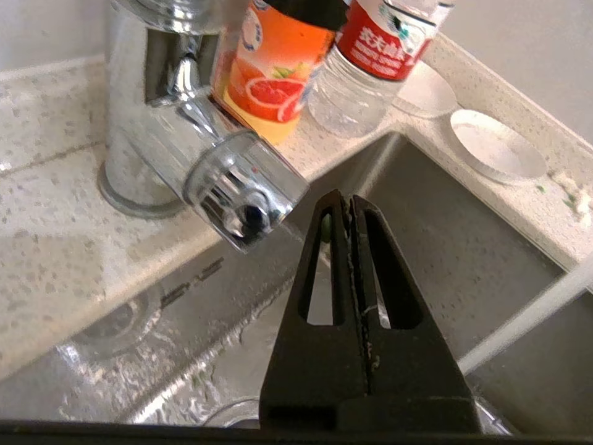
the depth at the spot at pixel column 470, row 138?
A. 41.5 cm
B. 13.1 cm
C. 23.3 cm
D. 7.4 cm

A

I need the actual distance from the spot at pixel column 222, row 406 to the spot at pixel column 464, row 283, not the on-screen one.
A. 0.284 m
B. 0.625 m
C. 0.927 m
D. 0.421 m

A

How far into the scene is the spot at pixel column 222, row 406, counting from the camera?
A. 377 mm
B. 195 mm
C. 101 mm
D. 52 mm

A

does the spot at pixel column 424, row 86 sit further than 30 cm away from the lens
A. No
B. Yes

B

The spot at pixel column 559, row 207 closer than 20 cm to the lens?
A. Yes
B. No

B

